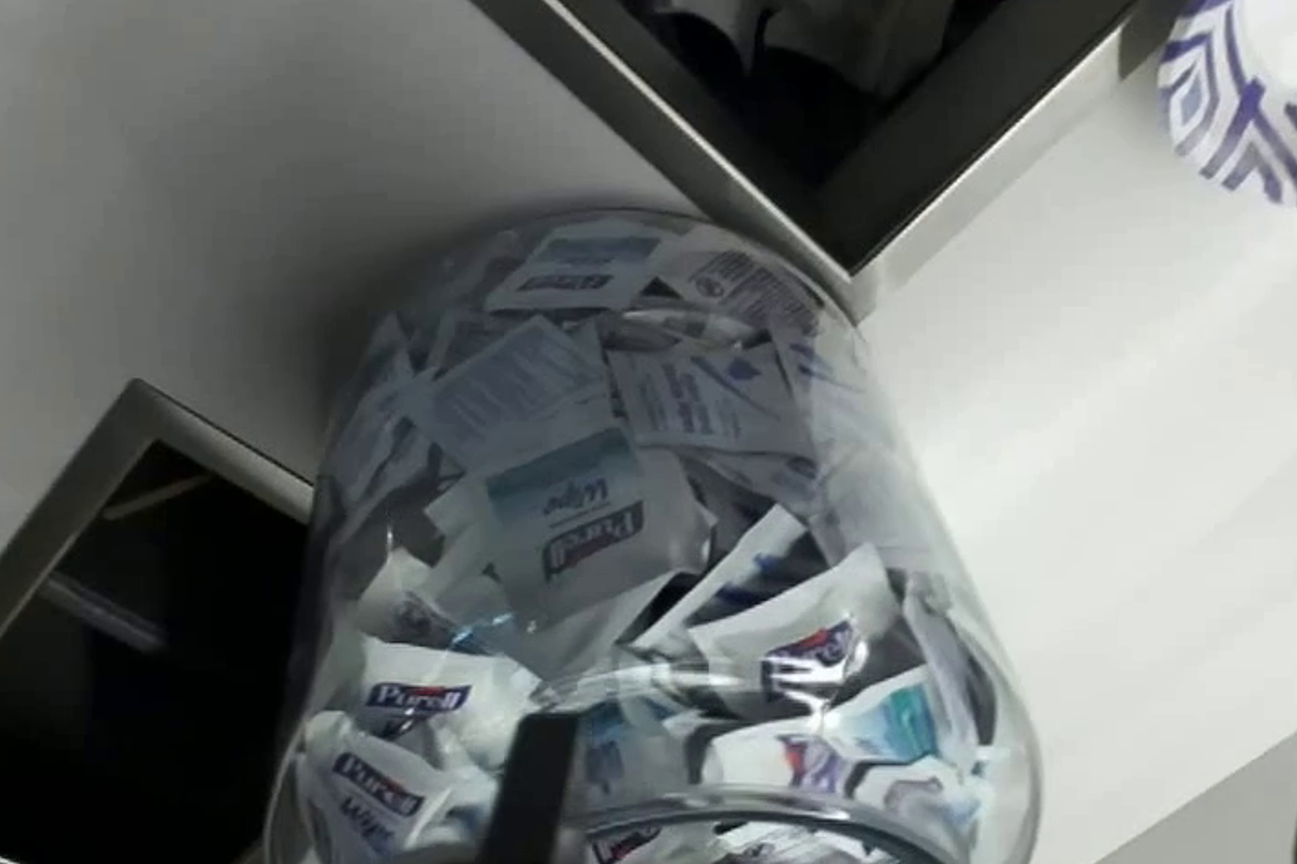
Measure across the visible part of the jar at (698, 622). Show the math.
Physical size ≈ 21.0 cm
Endpoints: (312, 527), (1018, 702)
Apparent size = √((1018 - 312)² + (702 - 527)²) = 727 px
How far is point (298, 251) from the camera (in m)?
0.459
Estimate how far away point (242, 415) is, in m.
0.497
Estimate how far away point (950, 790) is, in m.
0.354
